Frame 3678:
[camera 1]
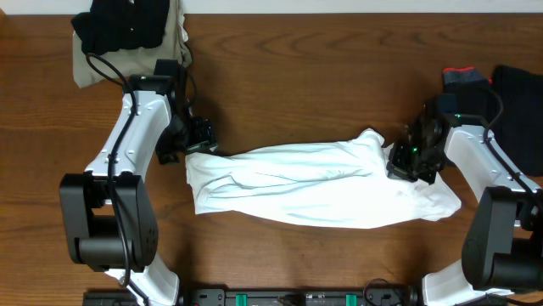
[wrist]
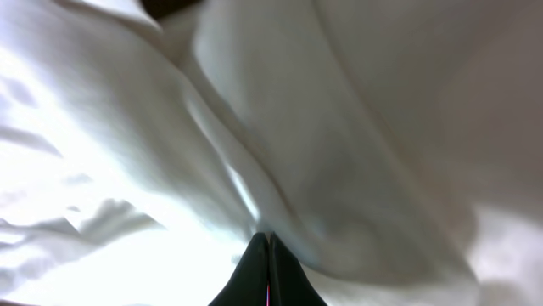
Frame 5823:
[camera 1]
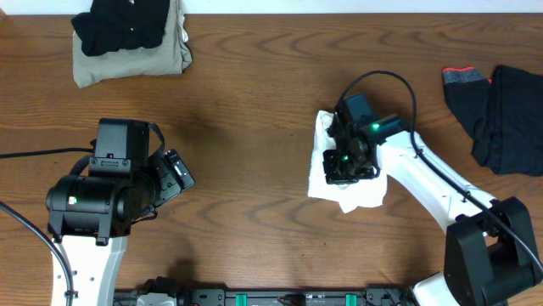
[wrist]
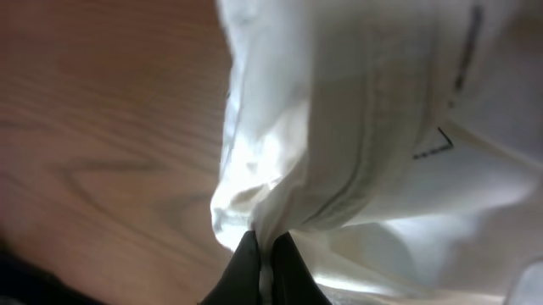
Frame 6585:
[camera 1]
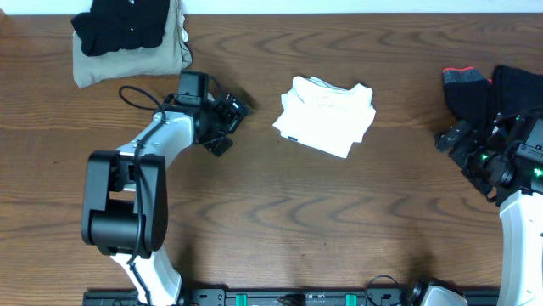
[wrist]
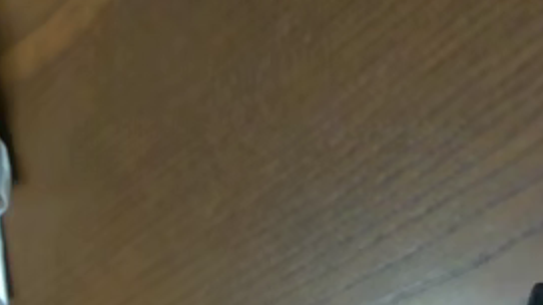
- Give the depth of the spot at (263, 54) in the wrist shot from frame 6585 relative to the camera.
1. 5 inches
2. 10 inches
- 2. 10 inches
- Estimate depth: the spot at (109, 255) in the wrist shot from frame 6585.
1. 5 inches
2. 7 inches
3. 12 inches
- 3. 12 inches
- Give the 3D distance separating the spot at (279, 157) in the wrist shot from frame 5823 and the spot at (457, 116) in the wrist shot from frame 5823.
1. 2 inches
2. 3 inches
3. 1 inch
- 2. 3 inches
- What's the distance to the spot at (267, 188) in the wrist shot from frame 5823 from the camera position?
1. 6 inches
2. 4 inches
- 1. 6 inches
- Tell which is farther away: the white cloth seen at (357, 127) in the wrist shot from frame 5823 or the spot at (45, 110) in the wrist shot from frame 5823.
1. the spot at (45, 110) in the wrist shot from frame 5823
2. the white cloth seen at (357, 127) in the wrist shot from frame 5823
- 1. the spot at (45, 110) in the wrist shot from frame 5823
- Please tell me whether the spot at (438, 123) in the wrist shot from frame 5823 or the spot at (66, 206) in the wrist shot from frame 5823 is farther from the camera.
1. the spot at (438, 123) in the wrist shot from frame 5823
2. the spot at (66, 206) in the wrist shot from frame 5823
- 2. the spot at (66, 206) in the wrist shot from frame 5823
